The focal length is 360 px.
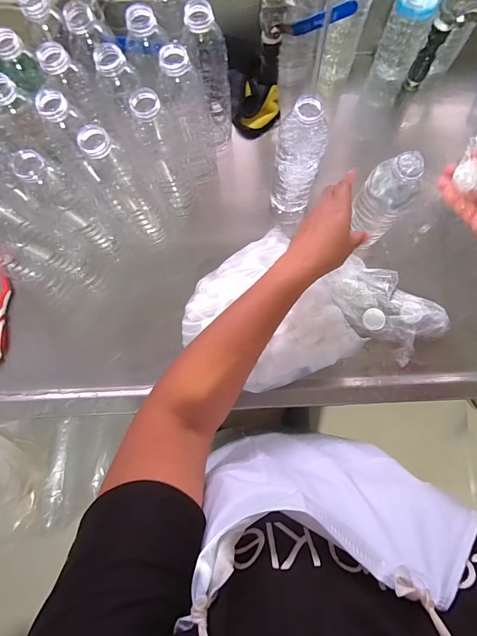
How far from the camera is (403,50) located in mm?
563

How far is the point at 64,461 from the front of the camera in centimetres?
65.4

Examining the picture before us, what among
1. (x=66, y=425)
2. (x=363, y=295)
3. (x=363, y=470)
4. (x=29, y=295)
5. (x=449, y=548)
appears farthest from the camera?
(x=66, y=425)

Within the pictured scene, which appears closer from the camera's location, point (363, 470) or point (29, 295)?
point (363, 470)

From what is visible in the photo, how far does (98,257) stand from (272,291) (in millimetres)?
340

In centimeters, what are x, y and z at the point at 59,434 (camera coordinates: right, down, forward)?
(-31.6, 20.7, 64.0)

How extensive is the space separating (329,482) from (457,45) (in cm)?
69.2

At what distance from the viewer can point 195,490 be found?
275 millimetres

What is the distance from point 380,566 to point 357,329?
0.353 metres

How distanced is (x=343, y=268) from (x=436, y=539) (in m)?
0.356

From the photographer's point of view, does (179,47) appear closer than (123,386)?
Yes

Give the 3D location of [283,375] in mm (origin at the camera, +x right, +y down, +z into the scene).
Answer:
(61, 77, 469)

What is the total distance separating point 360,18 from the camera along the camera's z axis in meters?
0.532

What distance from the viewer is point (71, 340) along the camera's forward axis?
0.576 metres

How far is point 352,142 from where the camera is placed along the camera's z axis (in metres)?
0.739

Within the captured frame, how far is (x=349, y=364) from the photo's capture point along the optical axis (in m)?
0.515

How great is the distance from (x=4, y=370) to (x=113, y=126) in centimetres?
38.2

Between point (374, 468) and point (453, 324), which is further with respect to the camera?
point (453, 324)

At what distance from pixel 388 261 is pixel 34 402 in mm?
578

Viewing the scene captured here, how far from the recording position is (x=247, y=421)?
1147 millimetres

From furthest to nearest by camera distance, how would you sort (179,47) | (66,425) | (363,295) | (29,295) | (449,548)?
1. (66,425)
2. (29,295)
3. (363,295)
4. (179,47)
5. (449,548)

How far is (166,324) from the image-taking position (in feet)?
1.909

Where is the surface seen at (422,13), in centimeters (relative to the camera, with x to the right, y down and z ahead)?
(26.4, -43.6, 50.6)
